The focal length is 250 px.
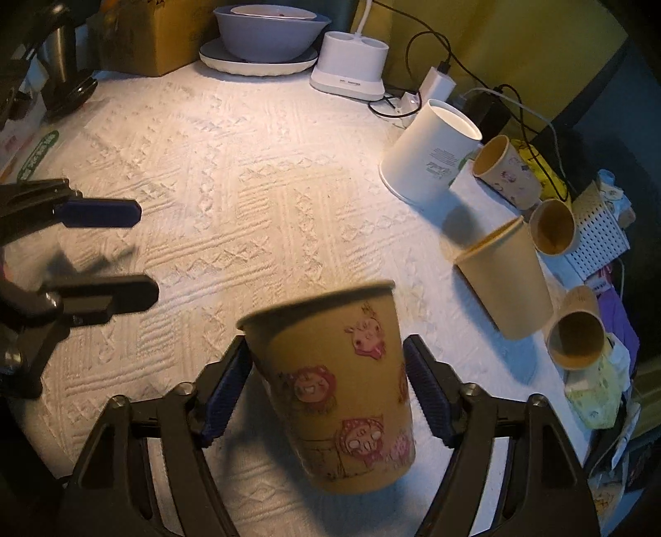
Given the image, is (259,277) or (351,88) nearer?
(259,277)

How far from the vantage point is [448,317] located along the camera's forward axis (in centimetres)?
17.2

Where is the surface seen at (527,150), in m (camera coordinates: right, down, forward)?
(0.293, -0.175, 0.254)

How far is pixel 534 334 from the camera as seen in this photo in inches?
7.33

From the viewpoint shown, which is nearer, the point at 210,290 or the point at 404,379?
the point at 404,379

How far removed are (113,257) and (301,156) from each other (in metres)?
0.17

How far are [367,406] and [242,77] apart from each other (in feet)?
1.18

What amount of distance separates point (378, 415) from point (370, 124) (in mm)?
283

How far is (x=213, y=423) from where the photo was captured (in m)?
0.07

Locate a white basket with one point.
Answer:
(595, 239)

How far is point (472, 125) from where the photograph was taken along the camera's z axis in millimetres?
164

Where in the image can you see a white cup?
(429,161)

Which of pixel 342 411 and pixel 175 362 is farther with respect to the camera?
pixel 175 362

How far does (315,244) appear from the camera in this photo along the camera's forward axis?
0.17 metres

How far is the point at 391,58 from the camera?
261 mm

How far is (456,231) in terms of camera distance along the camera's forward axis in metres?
0.21

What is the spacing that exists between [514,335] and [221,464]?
214 mm

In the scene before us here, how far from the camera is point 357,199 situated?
0.20m

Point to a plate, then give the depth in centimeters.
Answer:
(259,67), 23.0 centimeters

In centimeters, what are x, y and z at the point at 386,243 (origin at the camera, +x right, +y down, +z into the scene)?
(4.4, -2.0, 18.6)
